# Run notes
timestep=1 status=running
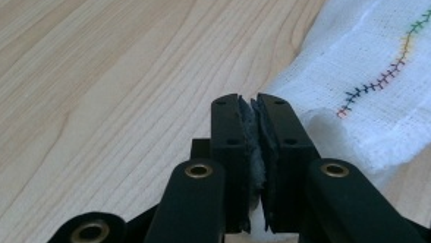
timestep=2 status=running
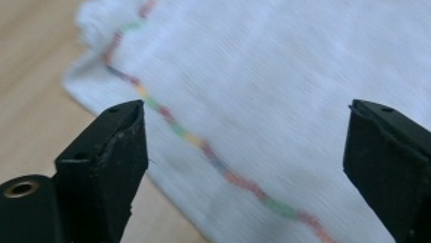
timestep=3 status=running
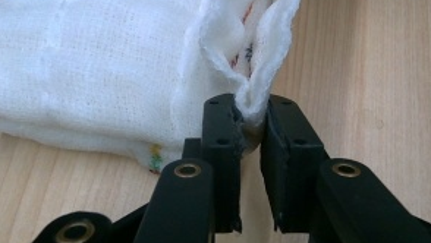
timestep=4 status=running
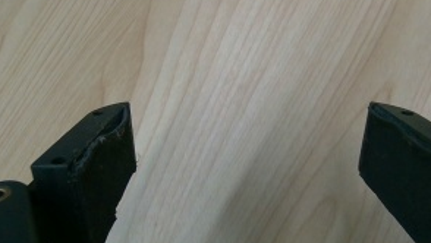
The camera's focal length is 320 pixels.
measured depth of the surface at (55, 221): 3 inches
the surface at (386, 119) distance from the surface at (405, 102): 2 inches
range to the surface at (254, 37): 6 inches
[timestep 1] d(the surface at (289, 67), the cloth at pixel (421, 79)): 2 inches
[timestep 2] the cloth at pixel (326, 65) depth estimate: 7 inches
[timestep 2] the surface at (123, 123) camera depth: 4 inches
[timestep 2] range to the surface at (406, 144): 3 inches
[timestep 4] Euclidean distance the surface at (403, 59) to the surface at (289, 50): 2 inches
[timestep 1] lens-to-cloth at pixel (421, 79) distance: 5 inches
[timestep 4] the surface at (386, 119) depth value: 3 inches
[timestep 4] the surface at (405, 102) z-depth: 5 inches
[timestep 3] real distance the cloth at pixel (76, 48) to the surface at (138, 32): 1 inch
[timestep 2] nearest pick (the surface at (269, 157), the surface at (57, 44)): The surface at (269, 157)
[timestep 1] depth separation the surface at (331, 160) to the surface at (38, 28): 5 inches
